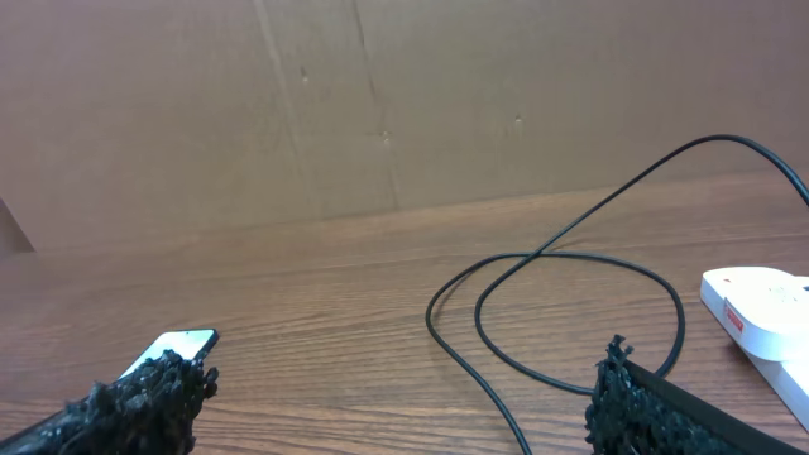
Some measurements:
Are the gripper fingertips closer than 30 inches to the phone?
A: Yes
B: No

A

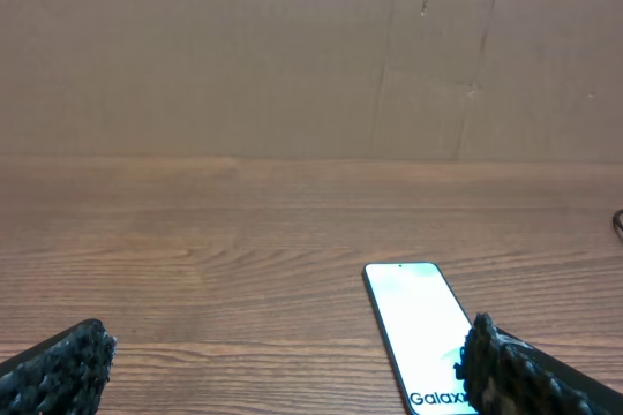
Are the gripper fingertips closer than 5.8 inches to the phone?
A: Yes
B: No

B

